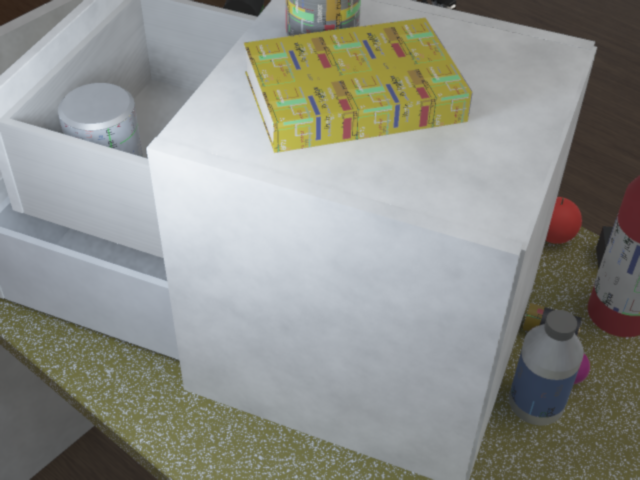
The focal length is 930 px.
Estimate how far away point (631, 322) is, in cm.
106.9
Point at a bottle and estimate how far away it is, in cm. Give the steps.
Location: (546, 370)
Opposite edges: (519, 359), (576, 375)
Apparent size = √((576 - 519)² + (375 - 359)²) = 59 px
Actual size ≈ 5.8 cm
Depth = focal length · actual size / apparent size = 930 · 5.8 / 59 = 91.4 cm
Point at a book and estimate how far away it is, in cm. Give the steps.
Location: (355, 84)
Opposite edges: (254, 98), (456, 66)
Apparent size = √((456 - 254)² + (98 - 66)²) = 205 px
Actual size ≈ 17.9 cm
Depth = focal length · actual size / apparent size = 930 · 17.9 / 205 = 81.2 cm
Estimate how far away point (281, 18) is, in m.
0.923
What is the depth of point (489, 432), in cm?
99.5
